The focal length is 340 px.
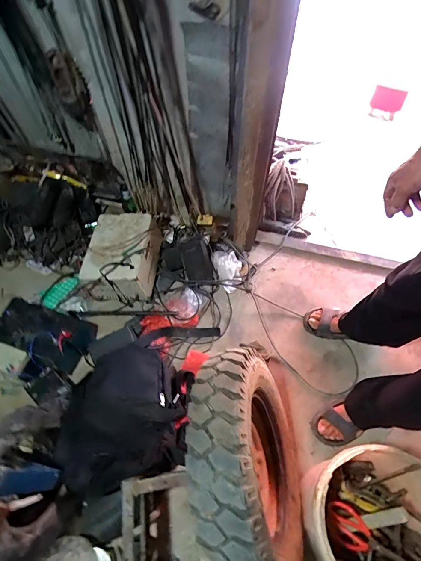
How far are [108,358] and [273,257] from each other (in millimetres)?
739

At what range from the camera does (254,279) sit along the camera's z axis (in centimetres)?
131.9

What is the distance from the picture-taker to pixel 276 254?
1.388m

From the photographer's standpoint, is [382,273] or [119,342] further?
[382,273]

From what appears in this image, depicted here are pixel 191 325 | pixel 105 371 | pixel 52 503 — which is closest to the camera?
pixel 52 503

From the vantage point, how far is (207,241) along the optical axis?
4.238 ft

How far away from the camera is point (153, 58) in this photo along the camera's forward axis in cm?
82.1

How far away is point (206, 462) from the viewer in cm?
58.3

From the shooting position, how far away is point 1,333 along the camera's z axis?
1.075m

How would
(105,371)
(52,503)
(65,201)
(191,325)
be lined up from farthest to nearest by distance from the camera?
(65,201) > (191,325) > (105,371) > (52,503)

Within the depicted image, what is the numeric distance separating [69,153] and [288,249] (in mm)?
910

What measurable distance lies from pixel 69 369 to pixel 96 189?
0.712m

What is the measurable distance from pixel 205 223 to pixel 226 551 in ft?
3.052

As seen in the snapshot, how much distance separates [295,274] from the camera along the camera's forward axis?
1.356 meters

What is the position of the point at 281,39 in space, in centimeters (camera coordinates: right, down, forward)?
(15.1, -51.5, 72.3)

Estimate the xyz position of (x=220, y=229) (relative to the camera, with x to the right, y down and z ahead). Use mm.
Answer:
(43, -210, 1402)

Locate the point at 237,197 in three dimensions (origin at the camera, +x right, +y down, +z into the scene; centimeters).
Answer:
(8.9, -27.0, 110.5)

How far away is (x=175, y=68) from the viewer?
906mm

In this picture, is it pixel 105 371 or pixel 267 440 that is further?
pixel 105 371

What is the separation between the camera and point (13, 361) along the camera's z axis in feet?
3.433

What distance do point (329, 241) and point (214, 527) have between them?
3.863 feet

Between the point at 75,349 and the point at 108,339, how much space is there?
113 mm
